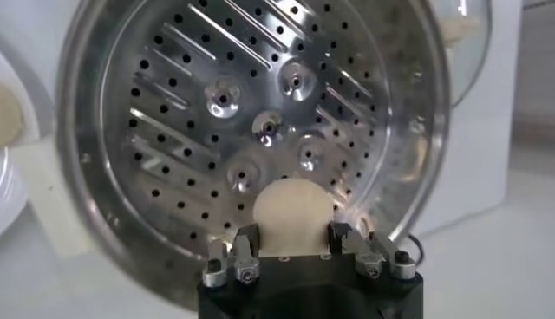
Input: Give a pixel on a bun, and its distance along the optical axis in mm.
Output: column 292, row 217, 219 millimetres
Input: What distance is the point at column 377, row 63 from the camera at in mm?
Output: Roughly 297 millimetres.
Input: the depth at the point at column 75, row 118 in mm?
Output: Roughly 179 millimetres.
